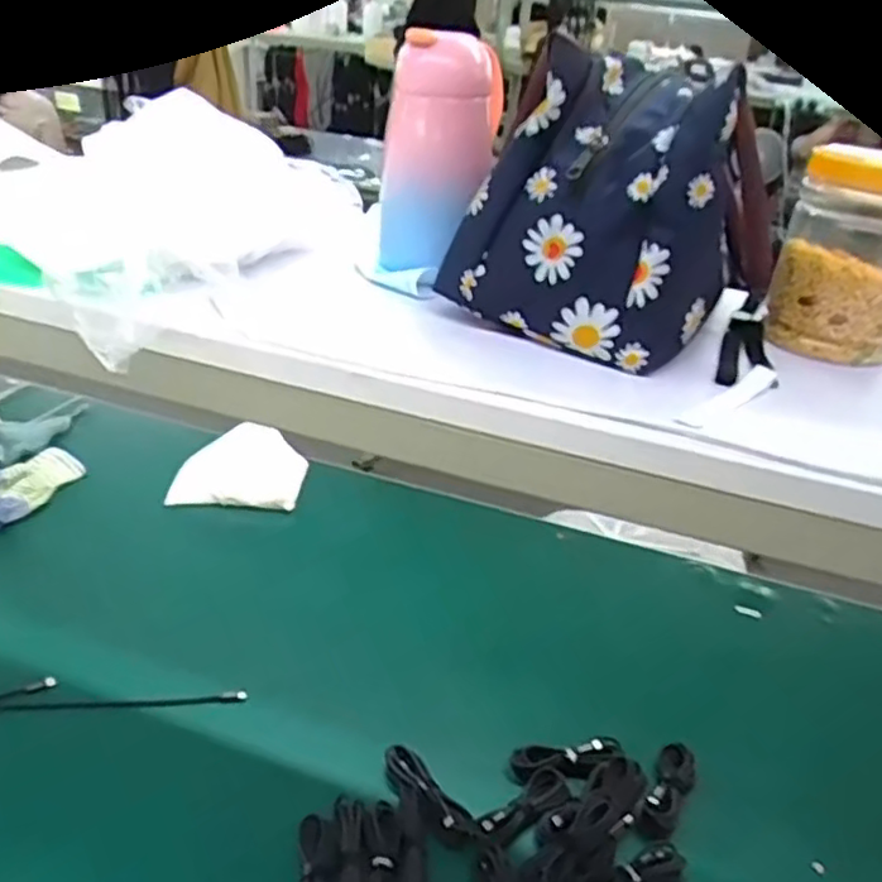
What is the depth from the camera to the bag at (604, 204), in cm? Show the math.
Edges: (738, 65), (601, 365)
Real size parallel to the image plane ~ 19.7 cm
Size in the image = sqrt((738 - 601)**2 + (365 - 65)**2) = 330 px
Focal length ~ 790 px
Distance = focal length * real size / size in the image = 790 * 19.7 / 330 = 47.2 cm
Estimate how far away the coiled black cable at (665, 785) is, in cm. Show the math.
Edges: (684, 744), (651, 840)
Real size parallel to the image plane ~ 9.8 cm
Size in the image = sqrt((684 - 651)**2 + (840 - 744)**2) = 102 px
Distance = focal length * real size / size in the image = 790 * 9.8 / 102 = 75.9 cm
